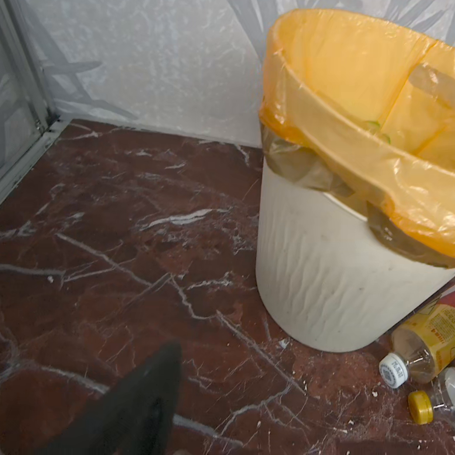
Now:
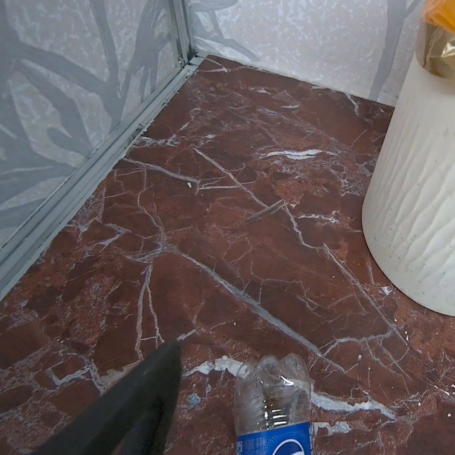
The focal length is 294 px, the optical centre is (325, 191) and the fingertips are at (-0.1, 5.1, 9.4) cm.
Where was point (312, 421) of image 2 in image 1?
out of view
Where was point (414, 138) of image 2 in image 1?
[273, 213]
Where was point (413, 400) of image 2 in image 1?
[314, 450]
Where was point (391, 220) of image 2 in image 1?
[273, 279]
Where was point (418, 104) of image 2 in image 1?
[270, 183]
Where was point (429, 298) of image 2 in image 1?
[322, 342]
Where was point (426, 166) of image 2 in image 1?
[285, 237]
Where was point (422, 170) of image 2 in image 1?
[284, 240]
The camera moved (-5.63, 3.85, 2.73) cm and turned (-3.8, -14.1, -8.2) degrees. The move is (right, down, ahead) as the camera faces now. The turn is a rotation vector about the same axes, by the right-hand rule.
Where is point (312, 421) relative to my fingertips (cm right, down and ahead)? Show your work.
In image 1: out of view, so can't triangulate
Estimated depth ≈ 26.4 cm
Right of the camera ≈ -1.1 cm
Down from the camera ≈ 19.3 cm
From the fingertips = (right, down, depth) − fingertips = (-1.1, 19.3, 26.4) − (-0.1, 5.1, 9.4) = (-1.0, 14.2, 17.0) cm
Between the fingers? no
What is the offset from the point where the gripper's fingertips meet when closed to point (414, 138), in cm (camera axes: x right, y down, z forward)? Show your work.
In image 1: (273, 213)
Lens distortion: small
With the camera's turn undone = (273, 213) rotated by (3.8, 14.1, 8.2) degrees = (345, 191)
Shift in x = 345 − 414 = -69 px
Pixels from centre = 345 − 325 = 20 px
Depth = (focal length × move right − pixels from centre × move ahead) ÷ shift = (294 × (-5.63) − 20 × 2.73) ÷ (-69) = (-1655.22 − 54.6) ÷ (-69) = -1709.82 ÷ (-69) = 24.8 cm
Right of the camera ≈ 7.5 cm
Down from the camera ≈ -4.2 cm
From the fingertips = (right, down, depth) − fingertips = (7.5, -4.2, 24.8) − (-0.1, 5.1, 9.4) = (7.6, -9.3, 15.4) cm
Between the fingers? no
